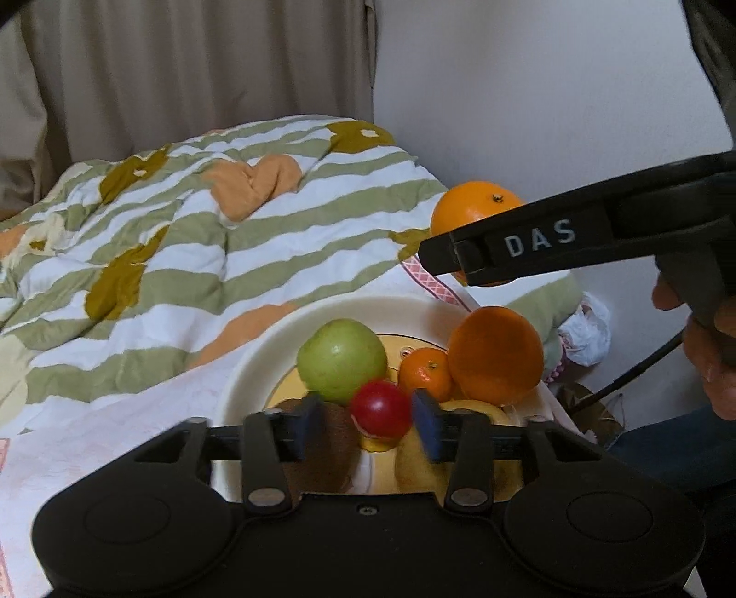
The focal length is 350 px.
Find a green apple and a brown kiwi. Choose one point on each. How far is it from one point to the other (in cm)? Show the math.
Green apple: at (343, 356), depth ≈ 18.7 cm
Brown kiwi: at (328, 468), depth ≈ 16.0 cm
Difference in the image plane ≈ 5.5 cm
Depth difference = 18.7 - 16.0 = 2.7 cm
Total distance = sqrt(difference in the image plane^2 + depth difference^2) = sqrt(5.5^2 + 2.7^2) = 6.1 cm
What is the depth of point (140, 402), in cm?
22.7
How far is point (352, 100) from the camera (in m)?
1.086
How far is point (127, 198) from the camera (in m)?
0.665
